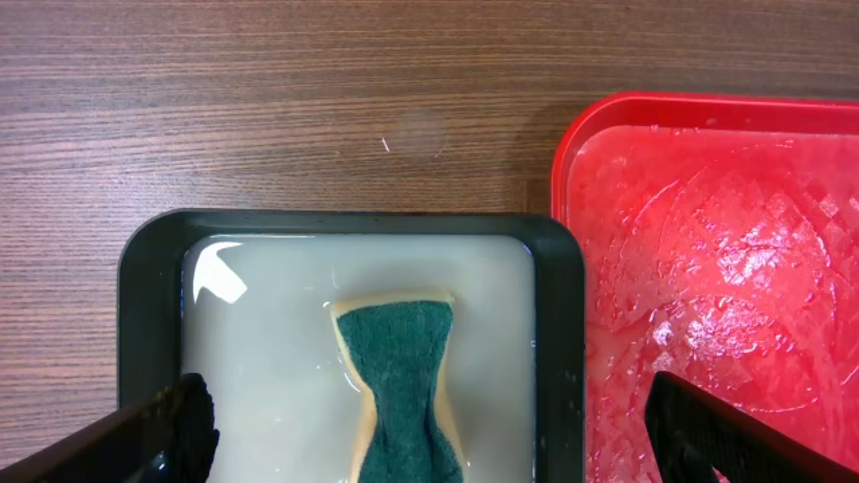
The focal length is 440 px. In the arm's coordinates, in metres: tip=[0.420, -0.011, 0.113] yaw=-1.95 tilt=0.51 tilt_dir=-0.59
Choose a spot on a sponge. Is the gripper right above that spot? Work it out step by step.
Sponge: pixel (392, 326)
Where the gripper would land: (402, 330)
Offset right in the image ~ -0.004 m
Offset up in the image ~ 0.002 m
Image right, in the arm's axes = (cos(yaw), sin(yaw)) = (cos(-1.95), sin(-1.95)) = (-0.370, -0.929)
Image up, in the arm's axes = (-sin(yaw), cos(yaw)) = (0.929, -0.370)
Move = offset right * image right + offset up * image up = -0.004 * (-0.370, -0.929) + 0.002 * (0.929, -0.370) = (0.003, 0.003) m
New position = tip + move = (0.420, -0.011) + (0.003, 0.003) = (0.423, -0.008) m
Length of the move = sqrt(0.003**2 + 0.003**2) = 0.004 m
Lined up (within 0.02 m)? 0.004 < 0.02, so yes
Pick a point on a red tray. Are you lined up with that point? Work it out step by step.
Red tray: pixel (705, 181)
Where the gripper would land: (402, 330)
Offset right in the image ~ 0.167 m
Offset up in the image ~ 0.074 m
Image right, in the arm's axes = (cos(yaw), sin(yaw)) = (cos(-1.95), sin(-1.95)) = (-0.370, -0.929)
Image up, in the arm's axes = (-sin(yaw), cos(yaw)) = (0.929, -0.370)
Move = offset right * image right + offset up * image up = 0.167 * (-0.370, -0.929) + 0.074 * (0.929, -0.370) = (0.007, -0.183) m
New position = tip + move = (0.420, -0.011) + (0.007, -0.183) = (0.427, -0.194) m
Length of the move = sqrt(0.007**2 + (-0.183)**2) = 0.183 m
Lined up (within 0.02 m)? 0.183 >= 0.02, so no
